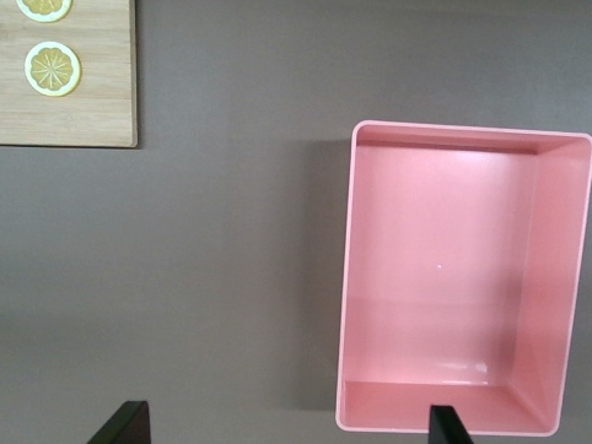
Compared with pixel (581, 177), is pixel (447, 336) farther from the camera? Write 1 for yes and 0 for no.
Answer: 1
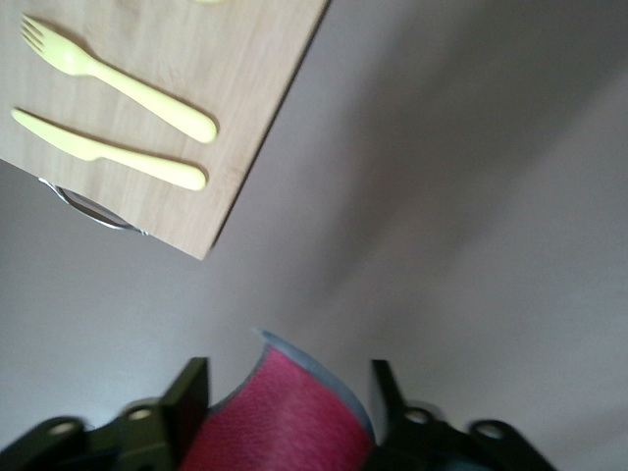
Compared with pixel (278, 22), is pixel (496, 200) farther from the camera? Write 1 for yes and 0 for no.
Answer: 1
